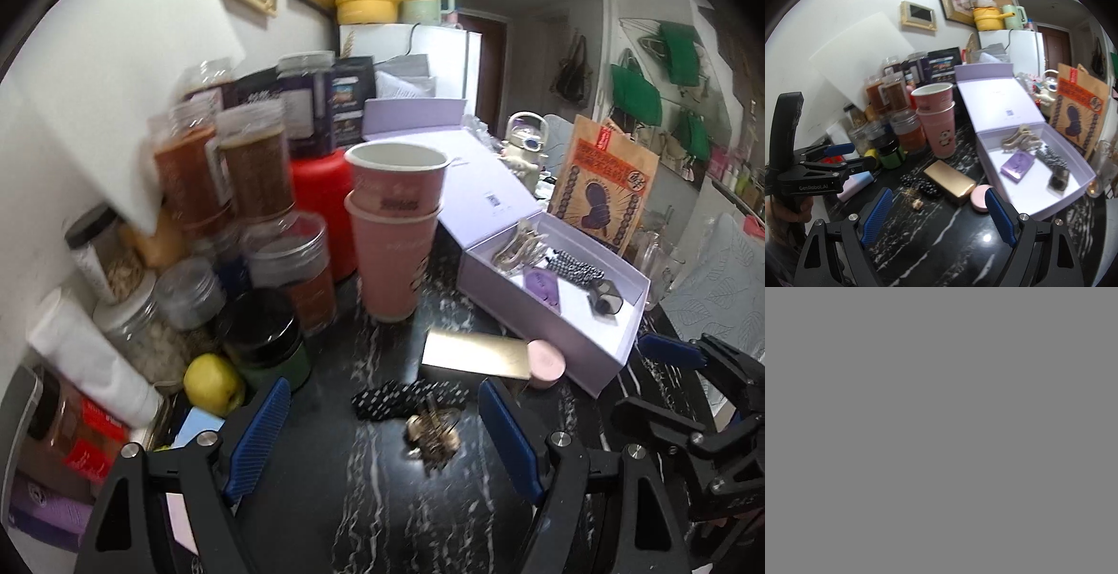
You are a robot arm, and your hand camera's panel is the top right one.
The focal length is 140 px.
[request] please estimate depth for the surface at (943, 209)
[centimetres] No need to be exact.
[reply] 24 cm
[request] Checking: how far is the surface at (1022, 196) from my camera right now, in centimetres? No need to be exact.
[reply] 22 cm
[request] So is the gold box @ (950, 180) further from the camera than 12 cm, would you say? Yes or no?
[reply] Yes
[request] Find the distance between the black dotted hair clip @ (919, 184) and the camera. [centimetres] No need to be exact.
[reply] 27 cm
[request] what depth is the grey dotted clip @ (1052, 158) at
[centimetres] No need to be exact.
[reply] 24 cm
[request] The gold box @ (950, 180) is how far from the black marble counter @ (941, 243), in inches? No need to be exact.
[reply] 4 in
